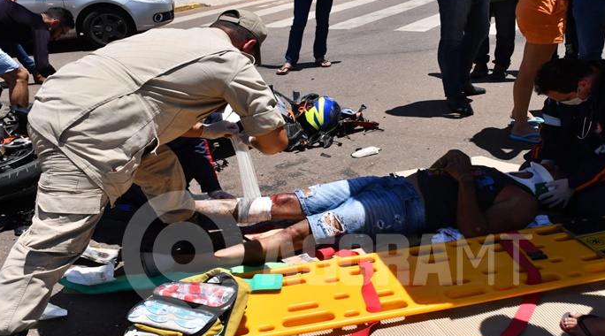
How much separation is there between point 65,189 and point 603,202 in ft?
10.0

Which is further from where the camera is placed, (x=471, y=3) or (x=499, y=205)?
(x=471, y=3)

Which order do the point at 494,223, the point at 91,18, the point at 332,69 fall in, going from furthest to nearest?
1. the point at 91,18
2. the point at 332,69
3. the point at 494,223

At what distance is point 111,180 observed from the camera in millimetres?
2824

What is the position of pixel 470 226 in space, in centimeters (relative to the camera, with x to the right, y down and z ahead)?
(100, 35, 363)

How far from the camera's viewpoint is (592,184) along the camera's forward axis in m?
3.73

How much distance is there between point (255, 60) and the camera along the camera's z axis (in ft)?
10.9

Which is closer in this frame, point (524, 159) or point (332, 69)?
point (524, 159)

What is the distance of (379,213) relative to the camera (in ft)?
12.1

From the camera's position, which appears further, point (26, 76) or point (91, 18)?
point (91, 18)

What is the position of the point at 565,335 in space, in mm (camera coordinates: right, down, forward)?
(1267, 807, 2911)

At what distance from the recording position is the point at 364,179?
392 cm

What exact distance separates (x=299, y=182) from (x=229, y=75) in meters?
2.07

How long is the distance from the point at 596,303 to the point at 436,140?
262 centimetres

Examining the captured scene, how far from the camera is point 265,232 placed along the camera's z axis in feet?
13.1

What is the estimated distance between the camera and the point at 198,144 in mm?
4233

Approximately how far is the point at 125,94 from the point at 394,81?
5.11 m

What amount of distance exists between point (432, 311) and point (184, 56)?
5.75ft

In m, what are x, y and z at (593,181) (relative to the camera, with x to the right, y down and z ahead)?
(1.79, 0.08, 3.71)

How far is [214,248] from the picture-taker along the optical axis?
12.7 ft

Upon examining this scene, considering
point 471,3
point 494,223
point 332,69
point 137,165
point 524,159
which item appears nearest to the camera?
point 137,165

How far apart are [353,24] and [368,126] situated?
19.2ft

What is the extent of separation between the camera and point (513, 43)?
731cm
